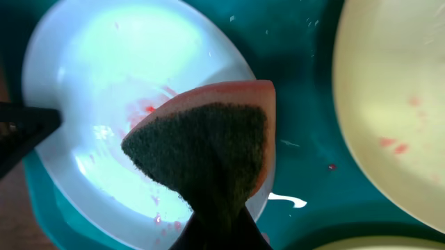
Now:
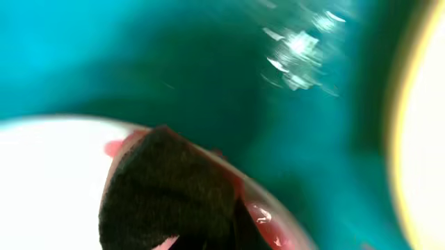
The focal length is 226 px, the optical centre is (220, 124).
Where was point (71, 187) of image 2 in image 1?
[134, 89]
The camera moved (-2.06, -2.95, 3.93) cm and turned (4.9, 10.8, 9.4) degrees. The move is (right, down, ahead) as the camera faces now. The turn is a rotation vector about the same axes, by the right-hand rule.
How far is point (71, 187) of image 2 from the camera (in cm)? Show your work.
Match in image 1: (134, 89)
Lens distortion: small
Without the rotation = (134, 89) rotated by (-4.9, -10.8, -9.4) degrees = (78, 126)
Shift in y = 126 − 187 = -61 px
Pixels from centre = 126 − 124 = 2 px
Depth = (focal length × move down − pixels from centre × move ahead) / shift = (226 × (-2.95) − 2 × 3.93) / (-61) = (-666.7 − 7.86) / (-61) = -674.56 / (-61) = 11.1 cm
